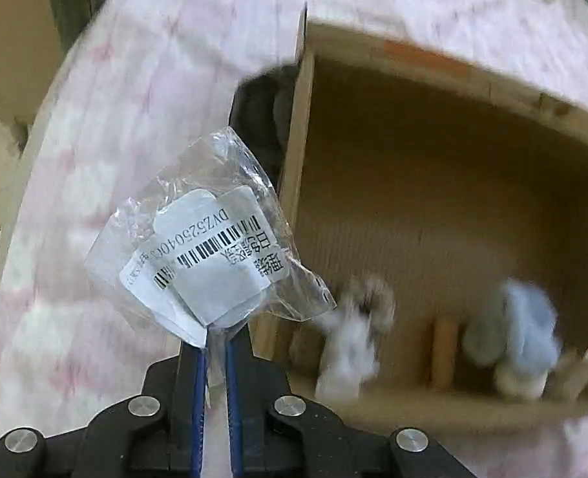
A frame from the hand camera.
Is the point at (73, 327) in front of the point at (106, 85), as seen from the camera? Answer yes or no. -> Yes.
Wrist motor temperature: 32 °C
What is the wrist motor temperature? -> 32 °C
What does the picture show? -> A gripper holds a clear plastic bag with white labels beside an open brown box containing a few small items.
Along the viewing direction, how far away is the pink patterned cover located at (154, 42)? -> 37.6 cm.
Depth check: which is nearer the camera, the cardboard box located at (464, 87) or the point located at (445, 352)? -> The cardboard box.
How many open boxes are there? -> There is one open box.
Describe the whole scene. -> A dark gripper at the bottom edge holds a crinkled clear plastic packet with white barcode labels. To the right is an open brown box with several blurry items inside, including something pale and something light blue. Both are above a pale cover with a soft pinkish pattern, and a dark object sits by the box's left side.
